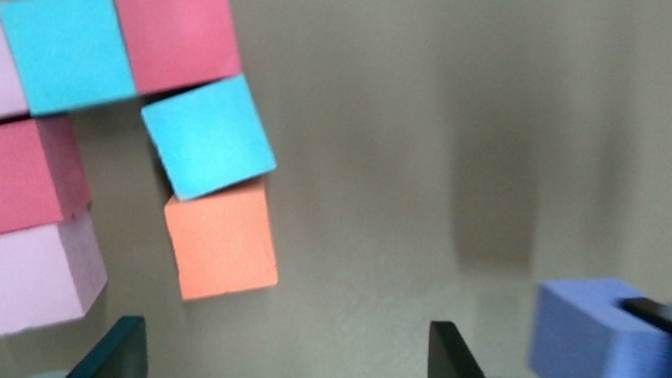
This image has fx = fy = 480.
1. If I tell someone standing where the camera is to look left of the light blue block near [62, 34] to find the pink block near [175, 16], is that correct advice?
no
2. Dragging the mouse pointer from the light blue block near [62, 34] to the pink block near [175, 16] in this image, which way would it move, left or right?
right
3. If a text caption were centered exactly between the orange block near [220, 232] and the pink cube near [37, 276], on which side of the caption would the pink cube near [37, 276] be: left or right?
left
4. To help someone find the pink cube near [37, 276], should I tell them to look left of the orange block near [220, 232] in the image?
yes
